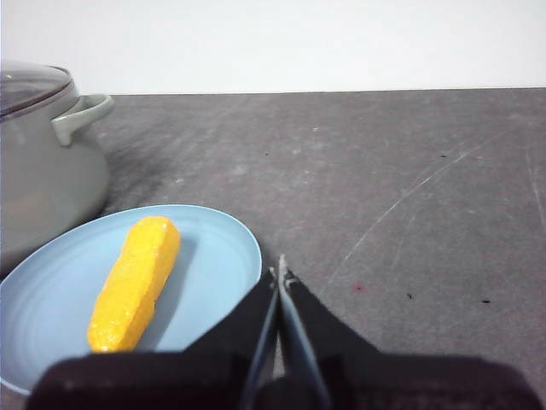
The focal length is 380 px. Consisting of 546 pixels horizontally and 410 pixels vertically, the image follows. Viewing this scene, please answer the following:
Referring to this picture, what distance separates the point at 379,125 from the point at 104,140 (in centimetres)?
42.8

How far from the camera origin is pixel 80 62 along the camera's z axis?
0.821 m

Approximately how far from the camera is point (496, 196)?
1.293 feet

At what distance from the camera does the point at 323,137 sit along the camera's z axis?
1.835 feet

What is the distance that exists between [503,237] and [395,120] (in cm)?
30.1

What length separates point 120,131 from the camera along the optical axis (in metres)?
0.636

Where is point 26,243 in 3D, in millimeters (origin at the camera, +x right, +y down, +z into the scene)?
(-211, 33, 321)

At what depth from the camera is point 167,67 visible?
79.1cm

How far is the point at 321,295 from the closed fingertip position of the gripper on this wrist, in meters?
0.171

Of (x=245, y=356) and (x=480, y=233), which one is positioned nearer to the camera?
(x=245, y=356)

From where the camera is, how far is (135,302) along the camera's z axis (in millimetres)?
254

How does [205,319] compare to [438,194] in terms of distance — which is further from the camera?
[438,194]

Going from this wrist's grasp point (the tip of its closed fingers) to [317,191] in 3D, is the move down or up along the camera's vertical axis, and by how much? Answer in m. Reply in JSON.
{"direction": "up", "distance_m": 0.039}

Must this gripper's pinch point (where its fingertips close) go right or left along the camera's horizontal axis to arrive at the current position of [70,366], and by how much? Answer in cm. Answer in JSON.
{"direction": "left", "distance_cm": 2.9}

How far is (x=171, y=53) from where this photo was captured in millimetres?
773

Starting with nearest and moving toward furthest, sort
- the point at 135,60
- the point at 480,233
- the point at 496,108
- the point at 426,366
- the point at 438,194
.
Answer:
the point at 426,366 < the point at 480,233 < the point at 438,194 < the point at 496,108 < the point at 135,60

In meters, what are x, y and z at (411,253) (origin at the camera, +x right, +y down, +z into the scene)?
(0.112, 0.042, 0.329)

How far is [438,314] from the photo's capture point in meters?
0.272

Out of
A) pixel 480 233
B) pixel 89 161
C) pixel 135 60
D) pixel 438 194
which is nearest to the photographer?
pixel 480 233

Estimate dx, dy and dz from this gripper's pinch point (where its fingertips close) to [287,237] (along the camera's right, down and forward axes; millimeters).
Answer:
(8, 6, 227)

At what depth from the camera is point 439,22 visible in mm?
651

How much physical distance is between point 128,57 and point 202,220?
58.2cm

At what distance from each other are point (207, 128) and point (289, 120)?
0.441ft

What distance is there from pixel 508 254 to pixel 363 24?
507mm

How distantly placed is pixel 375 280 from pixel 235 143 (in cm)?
33.4

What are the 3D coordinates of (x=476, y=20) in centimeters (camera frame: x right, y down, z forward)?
(32.5, -30.4, 63.8)

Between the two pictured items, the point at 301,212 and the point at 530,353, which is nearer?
the point at 530,353
